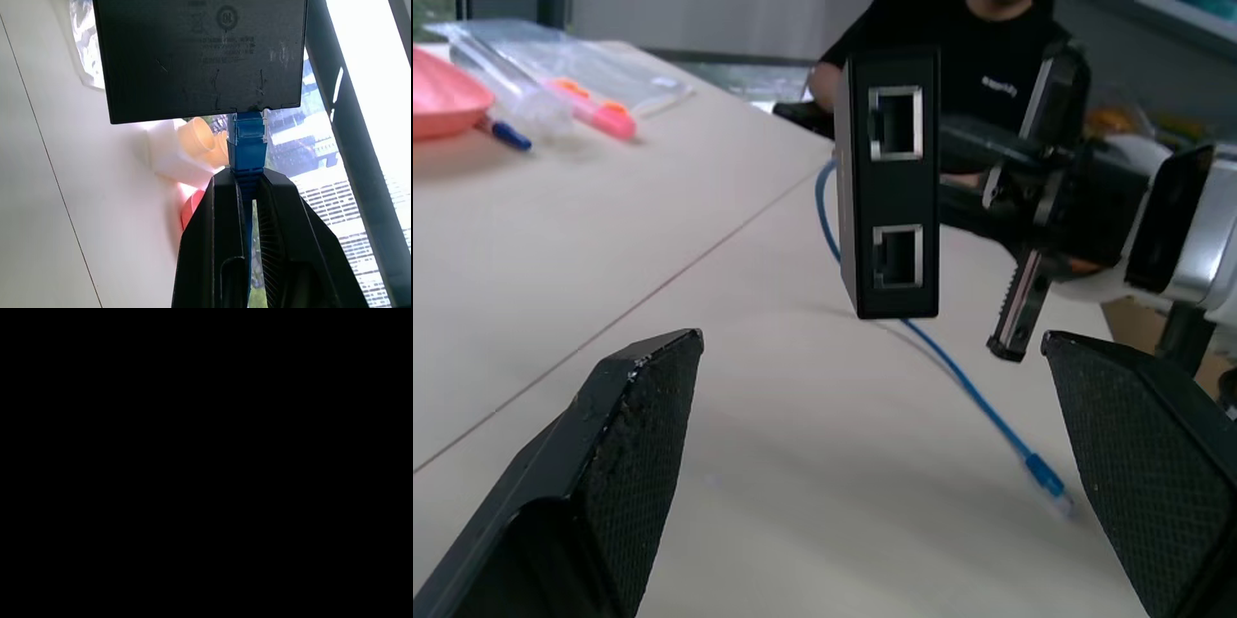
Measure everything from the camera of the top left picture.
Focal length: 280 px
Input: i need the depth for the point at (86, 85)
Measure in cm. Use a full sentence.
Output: The point at (86, 85) is at a depth of 36.2 centimeters.
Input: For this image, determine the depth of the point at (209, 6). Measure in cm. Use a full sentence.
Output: Measured from the camera, the point at (209, 6) is 6.8 centimeters away.
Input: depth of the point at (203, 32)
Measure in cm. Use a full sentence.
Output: The point at (203, 32) has a depth from the camera of 7.0 centimeters.
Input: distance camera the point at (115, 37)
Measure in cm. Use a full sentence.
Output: The point at (115, 37) is at a depth of 6.6 centimeters.
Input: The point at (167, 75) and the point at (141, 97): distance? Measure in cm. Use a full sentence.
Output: A string stretched from the point at (167, 75) to the point at (141, 97) would measure 0.9 centimeters.
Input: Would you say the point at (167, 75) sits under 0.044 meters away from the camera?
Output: no
